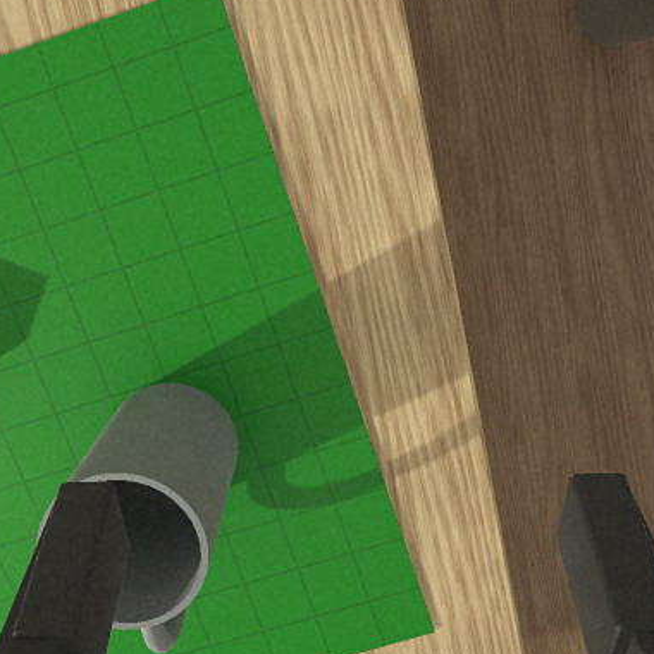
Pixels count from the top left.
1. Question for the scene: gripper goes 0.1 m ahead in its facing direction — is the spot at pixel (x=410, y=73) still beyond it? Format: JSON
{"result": true}
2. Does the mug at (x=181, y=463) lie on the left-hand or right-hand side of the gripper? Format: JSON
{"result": "left"}
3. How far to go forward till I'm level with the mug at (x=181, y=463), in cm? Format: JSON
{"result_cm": 15.7}
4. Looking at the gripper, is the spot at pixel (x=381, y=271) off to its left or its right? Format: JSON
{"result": "right"}
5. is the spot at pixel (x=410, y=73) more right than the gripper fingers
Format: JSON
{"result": true}
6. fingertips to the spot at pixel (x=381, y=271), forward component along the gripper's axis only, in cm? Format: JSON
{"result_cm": 26.3}
